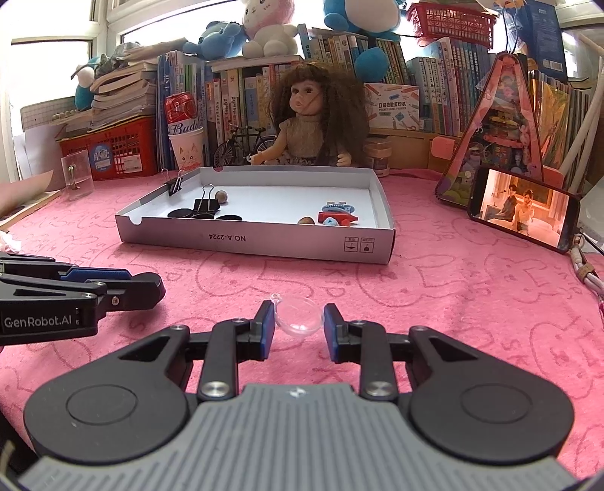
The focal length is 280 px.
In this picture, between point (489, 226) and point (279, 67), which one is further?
point (279, 67)

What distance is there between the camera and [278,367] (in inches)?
6.09

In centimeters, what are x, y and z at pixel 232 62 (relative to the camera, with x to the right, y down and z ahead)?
(-14.9, -40.5, 53.5)

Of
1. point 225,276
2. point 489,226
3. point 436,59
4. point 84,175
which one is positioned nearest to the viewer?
point 225,276

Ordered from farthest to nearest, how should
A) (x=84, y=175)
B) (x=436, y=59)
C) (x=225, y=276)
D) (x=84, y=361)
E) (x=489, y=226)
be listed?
(x=84, y=175), (x=436, y=59), (x=489, y=226), (x=225, y=276), (x=84, y=361)

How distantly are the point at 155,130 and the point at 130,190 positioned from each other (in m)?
0.19

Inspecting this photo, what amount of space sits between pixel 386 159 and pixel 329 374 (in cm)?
45.3

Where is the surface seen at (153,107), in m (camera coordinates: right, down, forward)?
(-0.351, -0.323, 0.561)

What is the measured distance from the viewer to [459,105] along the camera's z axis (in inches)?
19.59

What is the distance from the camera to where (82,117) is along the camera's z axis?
0.54 m

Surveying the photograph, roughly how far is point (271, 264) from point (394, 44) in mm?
574

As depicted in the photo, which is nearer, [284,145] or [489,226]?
[489,226]

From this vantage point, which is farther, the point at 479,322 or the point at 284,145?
the point at 284,145

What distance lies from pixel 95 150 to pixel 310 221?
69.9 centimetres

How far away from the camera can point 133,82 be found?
0.51m

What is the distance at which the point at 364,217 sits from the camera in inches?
13.45

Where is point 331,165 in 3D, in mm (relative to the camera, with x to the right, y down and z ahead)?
(59, -133, 486)

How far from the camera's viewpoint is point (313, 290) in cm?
22.0

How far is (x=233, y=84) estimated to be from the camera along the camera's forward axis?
56.2 cm

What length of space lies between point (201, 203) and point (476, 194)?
0.38 metres

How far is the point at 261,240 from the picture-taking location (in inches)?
10.11

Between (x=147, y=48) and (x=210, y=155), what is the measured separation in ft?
1.15

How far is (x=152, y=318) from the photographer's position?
0.18 meters
